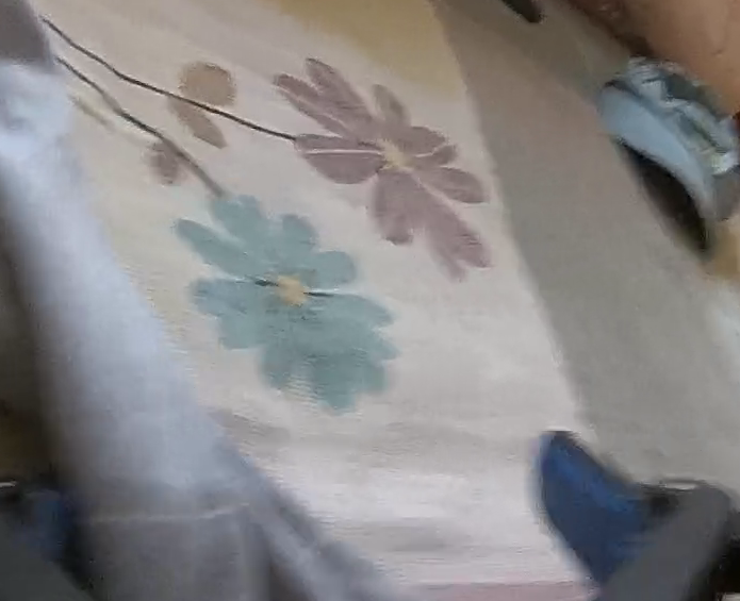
Work out how far the surface at (423,271) is from the camera's viewpoint. I need it in centimetres. A rough figure will do. Number only.
Answer:
27
What's the z-distance of the surface at (507,534) from the camera (centimetres)? A rough figure will do. Number only.
Answer:
22
Depth to the surface at (433,95), please. I need it in centimetres. A rough figure will do. Number only.
Answer:
37
How far does the surface at (39,437) sit from the surface at (423,271) (centimetres)? A rough figure will do. Number only.
Answer:
16
From the camera, how far is the surface at (708,120) (centimetres)? A rough figure will do. Number only.
Answer:
66
What's farther from the viewpoint: the surface at (621,336) or the surface at (393,339)?
Answer:
surface at (621,336)
